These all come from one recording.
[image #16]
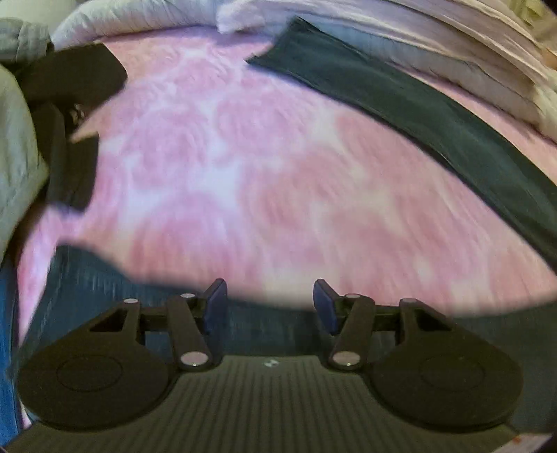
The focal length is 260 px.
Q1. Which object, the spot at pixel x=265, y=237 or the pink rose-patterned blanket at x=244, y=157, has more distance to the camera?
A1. The pink rose-patterned blanket at x=244, y=157, it's more distant.

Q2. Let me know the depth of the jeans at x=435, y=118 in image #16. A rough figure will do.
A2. It's roughly 33 cm from the lens.

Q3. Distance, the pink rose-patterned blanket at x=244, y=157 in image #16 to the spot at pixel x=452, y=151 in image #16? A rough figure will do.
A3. approx 29 cm

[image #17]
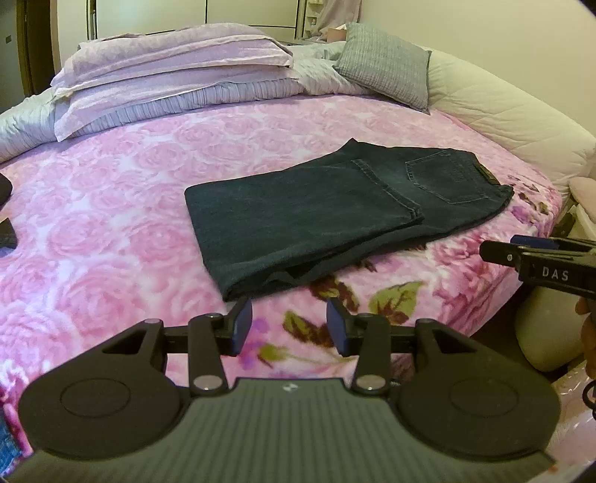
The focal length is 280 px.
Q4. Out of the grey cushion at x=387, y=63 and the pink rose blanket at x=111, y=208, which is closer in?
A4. The pink rose blanket is closer to the camera.

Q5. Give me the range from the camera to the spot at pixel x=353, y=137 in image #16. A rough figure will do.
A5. Close to 30 cm.

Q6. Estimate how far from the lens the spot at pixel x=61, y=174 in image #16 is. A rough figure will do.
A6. It's 21 cm away.

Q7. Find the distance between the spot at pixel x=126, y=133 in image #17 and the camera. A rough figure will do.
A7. Its depth is about 58 cm.

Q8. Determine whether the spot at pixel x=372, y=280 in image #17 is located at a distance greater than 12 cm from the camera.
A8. Yes.

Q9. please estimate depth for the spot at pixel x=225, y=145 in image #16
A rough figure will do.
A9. Around 27 cm.

